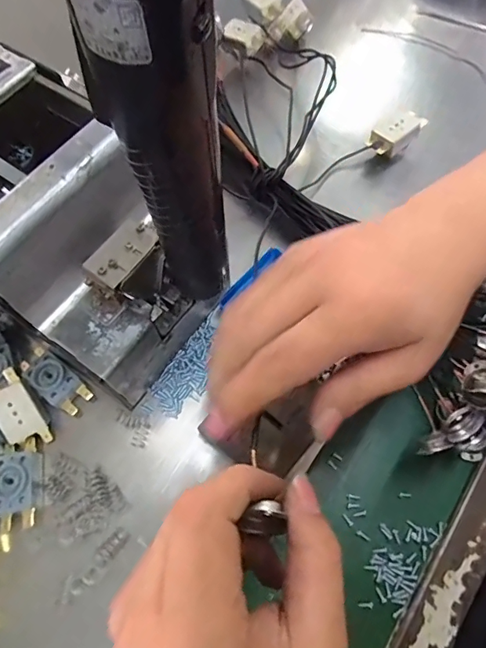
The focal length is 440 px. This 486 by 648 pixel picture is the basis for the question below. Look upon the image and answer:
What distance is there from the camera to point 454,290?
0.642ft

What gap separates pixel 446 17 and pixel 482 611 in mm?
602

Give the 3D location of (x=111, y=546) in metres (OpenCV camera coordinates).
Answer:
(-0.085, 0.143, 0.280)

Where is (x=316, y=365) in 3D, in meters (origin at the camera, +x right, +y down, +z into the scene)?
(0.029, 0.017, 0.174)

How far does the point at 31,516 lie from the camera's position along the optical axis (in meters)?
0.29

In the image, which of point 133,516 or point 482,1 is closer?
point 133,516

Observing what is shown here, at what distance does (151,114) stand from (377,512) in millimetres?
296

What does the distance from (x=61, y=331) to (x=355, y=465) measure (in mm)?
231

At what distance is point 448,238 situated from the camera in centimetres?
21.0

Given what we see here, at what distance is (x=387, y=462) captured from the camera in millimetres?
331

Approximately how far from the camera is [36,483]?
0.30m

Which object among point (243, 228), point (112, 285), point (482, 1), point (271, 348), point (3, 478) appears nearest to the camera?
point (271, 348)

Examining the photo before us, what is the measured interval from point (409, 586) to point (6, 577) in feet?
0.89

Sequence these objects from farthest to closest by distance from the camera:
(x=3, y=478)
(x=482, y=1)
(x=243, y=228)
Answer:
(x=482, y=1) → (x=243, y=228) → (x=3, y=478)

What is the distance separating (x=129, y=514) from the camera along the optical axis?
0.967ft

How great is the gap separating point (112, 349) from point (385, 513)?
0.23 m

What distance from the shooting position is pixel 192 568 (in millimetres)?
132

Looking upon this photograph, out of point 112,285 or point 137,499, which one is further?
point 137,499

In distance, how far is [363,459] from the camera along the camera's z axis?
1.090 feet

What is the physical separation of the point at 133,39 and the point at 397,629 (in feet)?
1.16

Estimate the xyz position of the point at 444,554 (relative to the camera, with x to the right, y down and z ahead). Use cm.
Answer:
(14.1, 16.1, 30.5)

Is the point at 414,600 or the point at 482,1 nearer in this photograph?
the point at 414,600

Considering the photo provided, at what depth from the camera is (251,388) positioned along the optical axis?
0.17 metres
